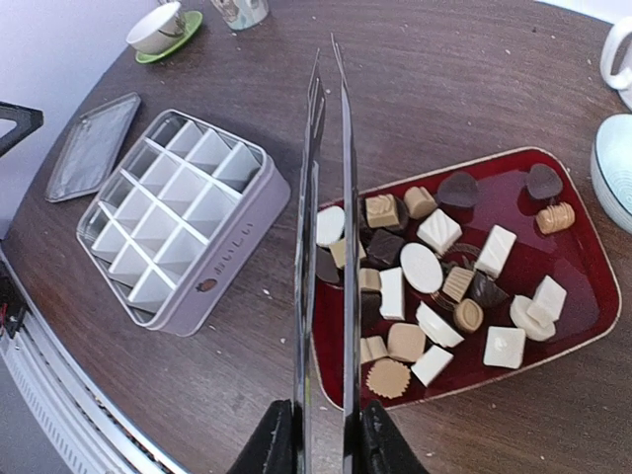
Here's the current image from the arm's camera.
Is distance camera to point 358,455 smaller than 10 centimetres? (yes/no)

Yes.

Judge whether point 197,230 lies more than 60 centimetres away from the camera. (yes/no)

No.

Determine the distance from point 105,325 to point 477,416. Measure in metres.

The distance separating point 105,325 and point 477,416 is roughly 0.380 metres.

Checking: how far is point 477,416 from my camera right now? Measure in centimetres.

From the viewpoint of this photo, point 477,416 is 20.0 centimetres away.

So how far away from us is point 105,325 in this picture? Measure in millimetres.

The depth of point 105,325 is 319 millimetres.

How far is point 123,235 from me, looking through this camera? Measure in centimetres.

The range from the camera to point 123,235 is 29.0 centimetres.

